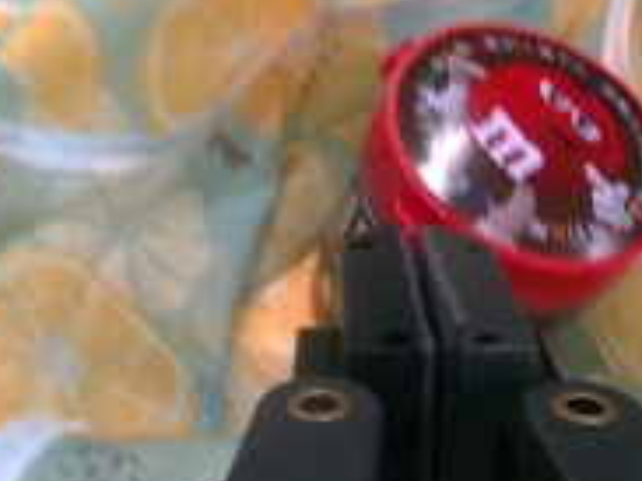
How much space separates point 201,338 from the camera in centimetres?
17.3

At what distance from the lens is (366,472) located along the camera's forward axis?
2.57 inches

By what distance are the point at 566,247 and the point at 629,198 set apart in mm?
20

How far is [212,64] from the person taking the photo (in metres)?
0.178

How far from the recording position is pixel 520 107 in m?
0.154

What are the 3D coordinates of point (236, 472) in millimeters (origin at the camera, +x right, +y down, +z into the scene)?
(-7, 20, 65)

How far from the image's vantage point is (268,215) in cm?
19.5

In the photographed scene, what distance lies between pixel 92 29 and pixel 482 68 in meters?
0.081

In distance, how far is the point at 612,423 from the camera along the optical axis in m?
0.072

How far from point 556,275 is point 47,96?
0.106 meters

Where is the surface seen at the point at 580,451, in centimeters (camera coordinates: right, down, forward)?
(2.4, 1.9, 6.7)

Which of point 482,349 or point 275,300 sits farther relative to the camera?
point 275,300

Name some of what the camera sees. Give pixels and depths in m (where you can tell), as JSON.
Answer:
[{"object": "red-lidded jar", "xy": [527, 159], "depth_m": 0.147}, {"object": "lemon-print bag", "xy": [19, 324]}]

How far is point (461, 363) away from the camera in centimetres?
8.1

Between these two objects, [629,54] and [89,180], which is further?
[629,54]

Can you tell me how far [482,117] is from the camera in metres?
0.151

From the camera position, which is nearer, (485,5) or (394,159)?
(394,159)

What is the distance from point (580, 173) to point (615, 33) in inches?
3.26
